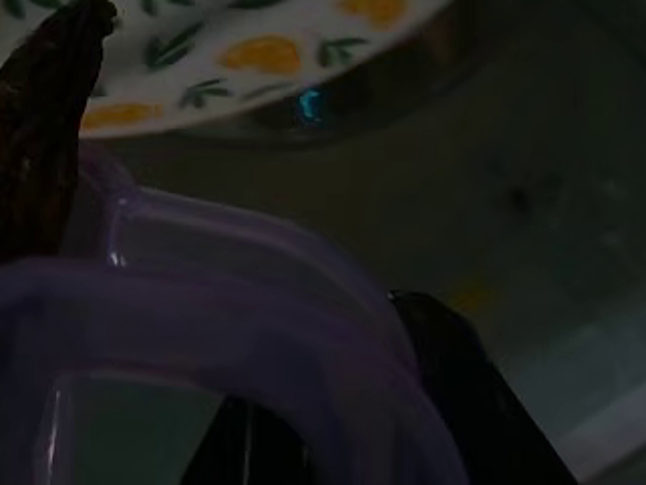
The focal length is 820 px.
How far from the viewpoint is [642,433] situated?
0.185 m

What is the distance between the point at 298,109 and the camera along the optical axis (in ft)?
0.571

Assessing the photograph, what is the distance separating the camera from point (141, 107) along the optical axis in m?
0.173

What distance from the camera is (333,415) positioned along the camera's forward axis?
0.070m

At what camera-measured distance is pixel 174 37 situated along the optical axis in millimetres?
184

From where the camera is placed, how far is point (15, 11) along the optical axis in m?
0.199

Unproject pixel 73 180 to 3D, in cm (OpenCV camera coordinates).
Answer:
(-2.7, -0.7, 8.6)

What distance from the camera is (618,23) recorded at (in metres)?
0.243

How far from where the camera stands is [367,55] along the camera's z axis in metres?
0.168

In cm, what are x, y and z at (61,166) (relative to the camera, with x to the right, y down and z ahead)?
(-2.7, -0.8, 8.4)

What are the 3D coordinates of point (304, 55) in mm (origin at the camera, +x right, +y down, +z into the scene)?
(-4, -40, 172)

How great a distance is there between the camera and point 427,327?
81mm
